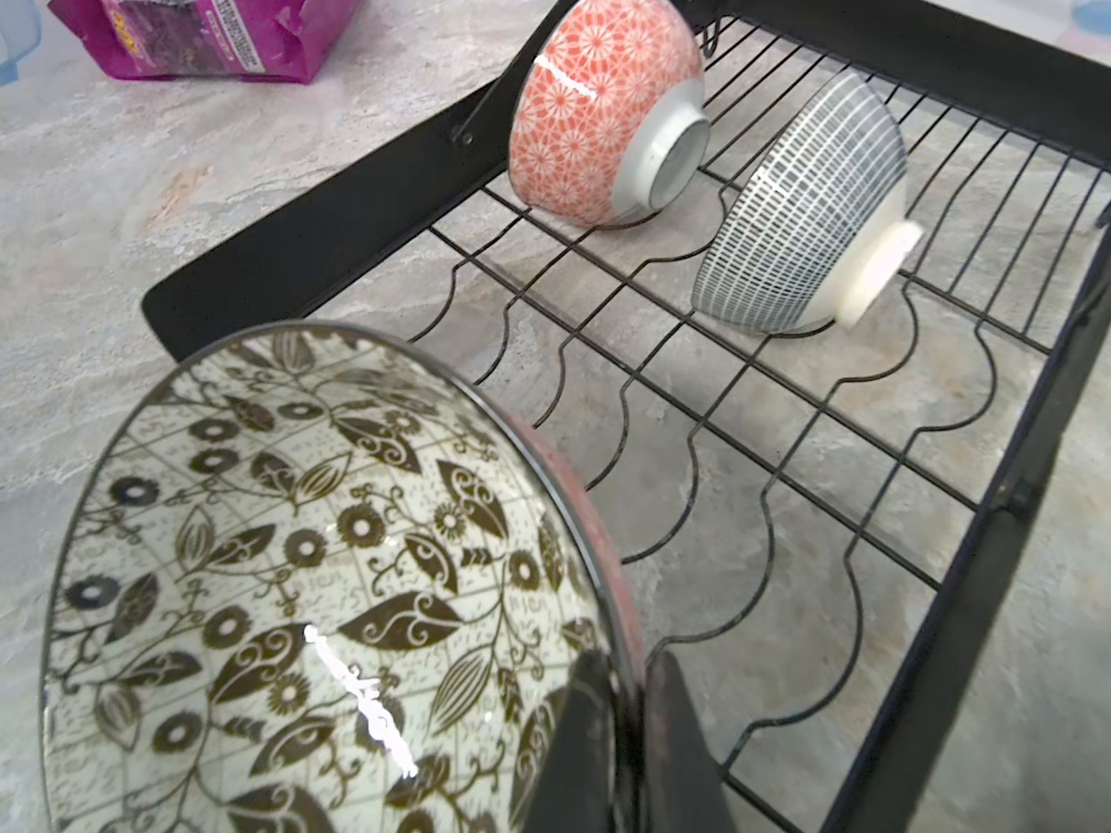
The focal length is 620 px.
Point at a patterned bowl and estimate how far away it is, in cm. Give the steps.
Location: (812, 246)
Edge pixels: (753, 174), (892, 275)
Apparent span = √((892 − 753)² + (275 − 174)²) = 172 px
Actual span ≈ 6.9 cm
Depth = focal length × actual span / apparent span = 620 × 6.9 / 172 = 24.9 cm
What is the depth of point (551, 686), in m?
0.129
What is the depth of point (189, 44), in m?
0.416
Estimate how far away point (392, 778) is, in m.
0.135
